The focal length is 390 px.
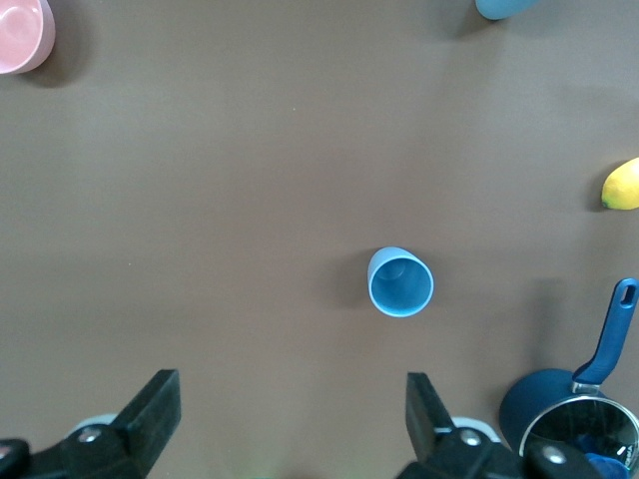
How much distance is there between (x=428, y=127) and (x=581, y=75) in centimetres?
21.1

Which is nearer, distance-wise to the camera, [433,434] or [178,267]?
[433,434]

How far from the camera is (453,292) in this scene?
22.76 inches

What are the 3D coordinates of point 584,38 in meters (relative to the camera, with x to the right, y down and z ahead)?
(0.345, -0.266, 0.503)

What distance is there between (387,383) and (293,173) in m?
0.360

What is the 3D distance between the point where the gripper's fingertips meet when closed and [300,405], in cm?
50.5

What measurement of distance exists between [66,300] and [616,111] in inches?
33.29

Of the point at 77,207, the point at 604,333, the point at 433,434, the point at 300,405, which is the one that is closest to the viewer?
the point at 433,434

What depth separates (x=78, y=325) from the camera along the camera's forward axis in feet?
1.981

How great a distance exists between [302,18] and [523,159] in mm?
358

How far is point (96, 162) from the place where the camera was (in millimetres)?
551

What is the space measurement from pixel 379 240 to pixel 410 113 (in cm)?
18.3

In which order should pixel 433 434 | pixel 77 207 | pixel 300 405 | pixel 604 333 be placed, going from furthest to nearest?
pixel 300 405, pixel 77 207, pixel 604 333, pixel 433 434

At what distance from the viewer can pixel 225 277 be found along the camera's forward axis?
1.909 ft

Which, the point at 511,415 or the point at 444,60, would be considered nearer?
the point at 444,60

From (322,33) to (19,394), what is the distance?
29.07 inches

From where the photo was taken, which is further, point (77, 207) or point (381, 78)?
point (77, 207)

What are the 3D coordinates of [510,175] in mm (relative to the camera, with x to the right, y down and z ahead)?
(266, -93, 541)

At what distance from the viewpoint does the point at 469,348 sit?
1.957ft

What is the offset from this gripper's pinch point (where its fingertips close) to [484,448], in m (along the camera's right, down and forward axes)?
(0.053, -0.006, -0.064)

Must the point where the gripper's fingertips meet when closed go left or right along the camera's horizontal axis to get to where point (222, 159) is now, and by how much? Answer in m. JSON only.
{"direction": "left", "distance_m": 0.130}

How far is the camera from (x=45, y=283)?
1.938 ft

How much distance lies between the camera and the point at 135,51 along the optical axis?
519 millimetres

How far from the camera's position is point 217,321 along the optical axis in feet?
1.958

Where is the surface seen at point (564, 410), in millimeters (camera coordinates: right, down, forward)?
(331, 232, 522)

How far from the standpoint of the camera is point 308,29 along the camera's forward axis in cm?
50.9

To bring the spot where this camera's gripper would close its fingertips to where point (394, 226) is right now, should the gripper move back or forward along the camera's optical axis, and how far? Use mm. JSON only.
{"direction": "forward", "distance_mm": 396}
